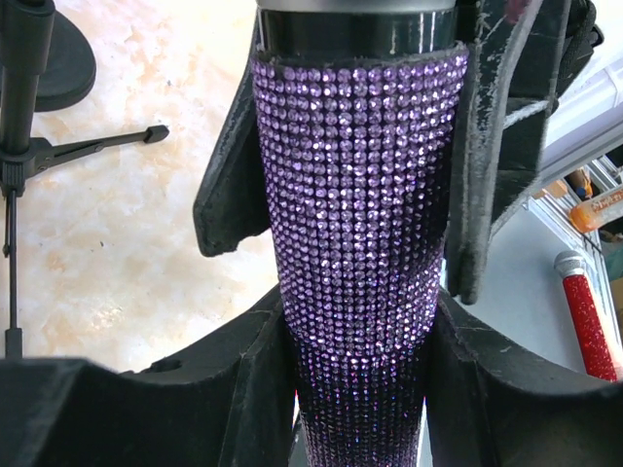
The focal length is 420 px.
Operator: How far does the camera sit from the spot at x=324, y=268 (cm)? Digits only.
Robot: 8.3
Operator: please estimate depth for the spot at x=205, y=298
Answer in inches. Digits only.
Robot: 13.6
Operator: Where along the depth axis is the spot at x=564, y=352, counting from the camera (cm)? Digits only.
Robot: 60.2
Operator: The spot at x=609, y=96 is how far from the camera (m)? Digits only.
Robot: 0.362
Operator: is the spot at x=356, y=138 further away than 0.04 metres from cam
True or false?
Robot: true
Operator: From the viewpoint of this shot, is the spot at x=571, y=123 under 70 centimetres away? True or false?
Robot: true
